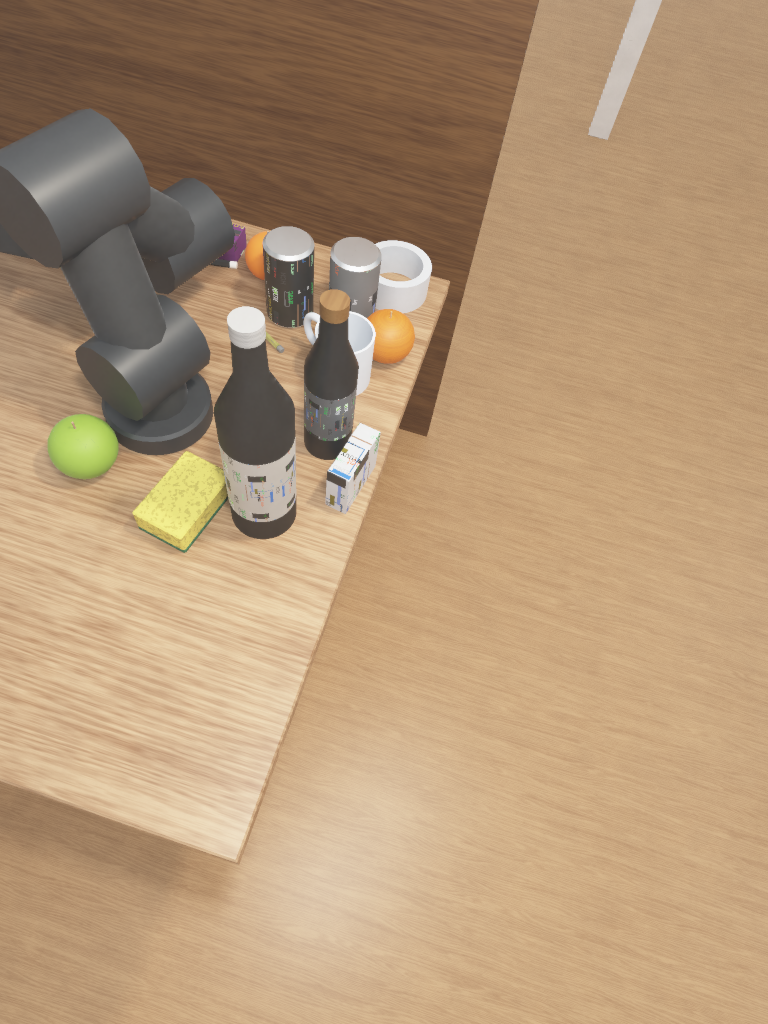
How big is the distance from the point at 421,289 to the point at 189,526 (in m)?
0.49

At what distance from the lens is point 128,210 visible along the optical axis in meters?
0.64

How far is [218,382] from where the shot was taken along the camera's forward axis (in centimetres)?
89.8

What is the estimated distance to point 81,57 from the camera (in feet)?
3.93

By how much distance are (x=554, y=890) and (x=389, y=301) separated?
109.5 cm

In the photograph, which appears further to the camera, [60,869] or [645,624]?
[645,624]

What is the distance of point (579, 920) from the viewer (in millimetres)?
1249

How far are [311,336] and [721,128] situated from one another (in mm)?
2675

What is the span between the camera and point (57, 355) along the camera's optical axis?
35.17 inches

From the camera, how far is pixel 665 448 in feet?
6.07

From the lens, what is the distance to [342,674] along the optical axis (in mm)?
1439

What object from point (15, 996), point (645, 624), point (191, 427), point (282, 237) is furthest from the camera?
point (645, 624)

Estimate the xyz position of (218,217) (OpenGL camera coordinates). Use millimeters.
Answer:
(-203, 361, -834)

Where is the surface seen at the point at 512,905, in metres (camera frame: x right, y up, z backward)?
(0.236, -0.723, -1.251)

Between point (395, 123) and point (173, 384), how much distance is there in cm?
67.7

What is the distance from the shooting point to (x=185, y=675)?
2.287 ft
